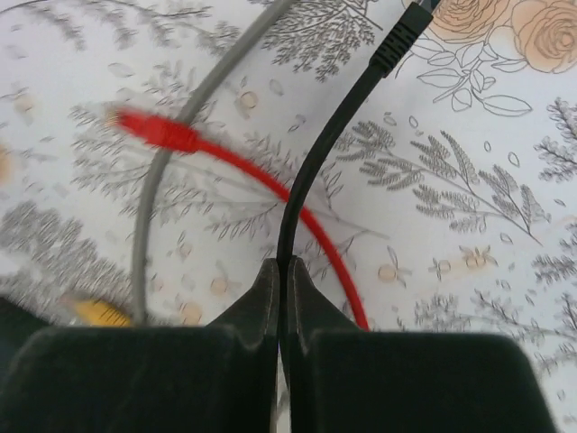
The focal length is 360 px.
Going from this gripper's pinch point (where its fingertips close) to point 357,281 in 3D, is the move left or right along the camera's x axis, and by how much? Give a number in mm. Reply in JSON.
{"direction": "right", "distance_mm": 36}

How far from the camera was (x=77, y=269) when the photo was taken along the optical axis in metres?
0.200

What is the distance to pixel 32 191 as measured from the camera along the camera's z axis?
192 millimetres

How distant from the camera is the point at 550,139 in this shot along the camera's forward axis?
15.3 cm

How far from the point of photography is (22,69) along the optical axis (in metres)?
0.175

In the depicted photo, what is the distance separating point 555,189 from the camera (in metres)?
0.157

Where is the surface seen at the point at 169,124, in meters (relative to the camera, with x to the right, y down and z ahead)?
(-0.057, -0.046, 0.169)

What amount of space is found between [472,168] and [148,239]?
165mm

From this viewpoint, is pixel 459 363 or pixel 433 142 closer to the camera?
pixel 459 363

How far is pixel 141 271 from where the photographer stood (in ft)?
0.637

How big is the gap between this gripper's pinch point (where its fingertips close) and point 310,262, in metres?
0.034

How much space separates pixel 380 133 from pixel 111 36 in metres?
0.135

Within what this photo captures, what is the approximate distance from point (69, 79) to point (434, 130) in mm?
177

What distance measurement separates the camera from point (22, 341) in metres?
0.194

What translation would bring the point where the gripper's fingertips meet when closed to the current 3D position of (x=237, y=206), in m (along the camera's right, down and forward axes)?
(-0.024, -0.026, 0.029)

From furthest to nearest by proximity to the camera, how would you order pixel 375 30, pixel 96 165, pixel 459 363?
pixel 96 165 > pixel 375 30 > pixel 459 363

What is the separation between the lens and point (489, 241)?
0.167 meters

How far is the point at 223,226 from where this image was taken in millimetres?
182

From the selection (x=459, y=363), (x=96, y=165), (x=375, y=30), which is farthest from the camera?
(x=96, y=165)

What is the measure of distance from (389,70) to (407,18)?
0.055 ft

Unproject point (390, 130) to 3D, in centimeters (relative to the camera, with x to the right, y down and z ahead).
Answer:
(4.6, -4.1, 16.0)

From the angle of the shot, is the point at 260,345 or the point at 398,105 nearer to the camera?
the point at 260,345

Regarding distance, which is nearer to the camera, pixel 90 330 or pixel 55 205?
pixel 90 330

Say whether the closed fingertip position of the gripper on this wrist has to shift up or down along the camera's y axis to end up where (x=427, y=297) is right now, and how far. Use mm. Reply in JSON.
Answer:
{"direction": "down", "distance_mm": 20}

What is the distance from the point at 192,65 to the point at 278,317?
0.130 m

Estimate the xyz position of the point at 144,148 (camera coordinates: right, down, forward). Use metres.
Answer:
(-0.072, -0.036, 0.177)

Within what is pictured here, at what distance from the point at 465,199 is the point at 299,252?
82 mm
